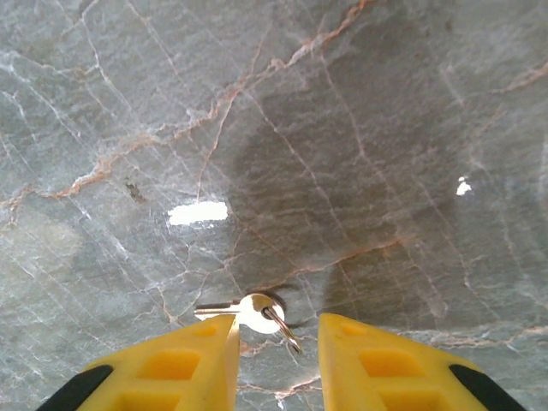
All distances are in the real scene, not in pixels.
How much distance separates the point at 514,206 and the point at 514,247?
1.1cm

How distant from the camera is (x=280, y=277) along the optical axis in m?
0.094

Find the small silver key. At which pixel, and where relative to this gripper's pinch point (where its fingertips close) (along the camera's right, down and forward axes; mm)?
(255, 311), offset (-7, -3, 7)

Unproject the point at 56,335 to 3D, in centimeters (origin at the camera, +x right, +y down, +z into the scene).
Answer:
(-9.0, 5.4, 13.4)

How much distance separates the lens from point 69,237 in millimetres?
104

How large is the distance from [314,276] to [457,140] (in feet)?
0.158

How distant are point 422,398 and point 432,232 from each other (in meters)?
0.035

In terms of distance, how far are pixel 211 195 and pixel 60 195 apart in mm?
48

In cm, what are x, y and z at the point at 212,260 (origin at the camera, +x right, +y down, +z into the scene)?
(-1.9, 1.7, 9.6)

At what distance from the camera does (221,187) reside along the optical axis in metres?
0.083

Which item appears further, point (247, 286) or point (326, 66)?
point (247, 286)

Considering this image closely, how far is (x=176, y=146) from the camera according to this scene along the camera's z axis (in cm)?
8.0

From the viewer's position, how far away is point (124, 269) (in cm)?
10.6

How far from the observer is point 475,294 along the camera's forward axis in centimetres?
8.3

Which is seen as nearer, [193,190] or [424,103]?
[424,103]

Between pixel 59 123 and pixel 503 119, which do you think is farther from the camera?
pixel 59 123

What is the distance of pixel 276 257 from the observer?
0.295 ft

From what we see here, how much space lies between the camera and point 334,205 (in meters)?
0.079
